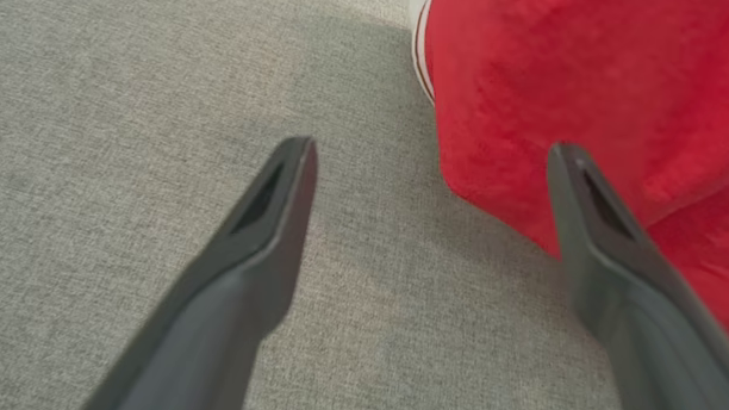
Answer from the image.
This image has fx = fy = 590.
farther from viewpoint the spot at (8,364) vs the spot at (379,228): The spot at (379,228).
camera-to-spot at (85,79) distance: 26.0 cm.
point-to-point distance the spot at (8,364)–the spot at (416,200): 16.7 cm.
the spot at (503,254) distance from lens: 27.5 cm.
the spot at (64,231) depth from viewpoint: 22.0 cm.
